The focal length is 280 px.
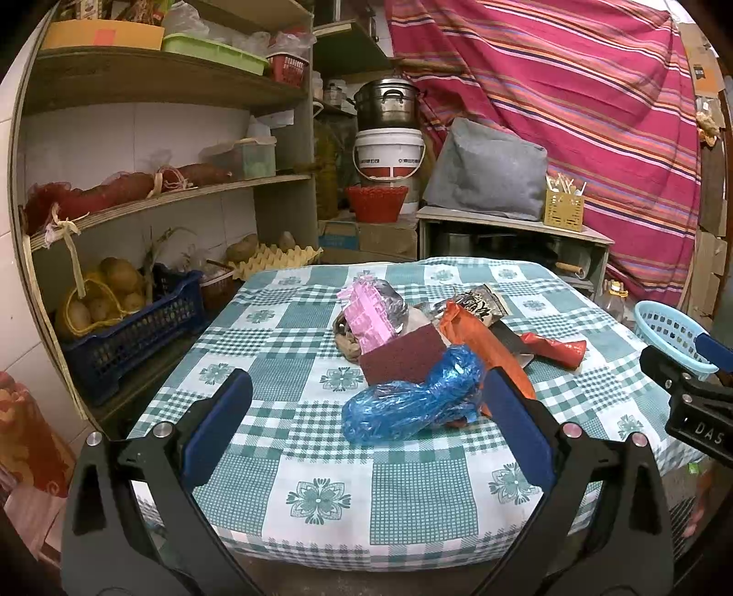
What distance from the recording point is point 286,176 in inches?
30.17

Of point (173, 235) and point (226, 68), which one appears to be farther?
point (173, 235)

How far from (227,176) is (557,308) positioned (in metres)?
0.77

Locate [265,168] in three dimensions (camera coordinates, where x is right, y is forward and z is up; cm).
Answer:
(-29.8, 74.8, 36.7)

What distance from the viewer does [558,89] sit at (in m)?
0.83

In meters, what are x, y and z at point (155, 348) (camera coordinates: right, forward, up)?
(-0.403, 0.424, -0.109)

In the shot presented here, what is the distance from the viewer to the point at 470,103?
1.01m

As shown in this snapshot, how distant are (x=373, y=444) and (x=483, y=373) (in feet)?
0.37

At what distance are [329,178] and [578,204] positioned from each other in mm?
973

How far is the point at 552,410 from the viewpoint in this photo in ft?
0.76

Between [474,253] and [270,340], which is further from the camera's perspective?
[474,253]

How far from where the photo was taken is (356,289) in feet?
1.20

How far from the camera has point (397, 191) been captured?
95.1 cm

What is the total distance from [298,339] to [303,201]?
67.6 centimetres

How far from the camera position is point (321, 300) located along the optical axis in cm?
49.6

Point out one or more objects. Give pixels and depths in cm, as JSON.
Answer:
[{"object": "checked tablecloth", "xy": [321, 459], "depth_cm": 21.1}, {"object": "orange bag", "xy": [486, 349], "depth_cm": 25.5}, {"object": "crumpled blue plastic bag", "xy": [408, 399], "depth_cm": 21.4}, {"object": "pink wrapper", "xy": [367, 317], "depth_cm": 32.1}, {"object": "maroon card", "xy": [399, 358], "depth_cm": 26.9}, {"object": "red wrapper", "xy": [555, 351], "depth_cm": 27.5}]

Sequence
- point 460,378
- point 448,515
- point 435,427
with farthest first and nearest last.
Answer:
point 435,427 > point 460,378 > point 448,515

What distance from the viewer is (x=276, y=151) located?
0.88m
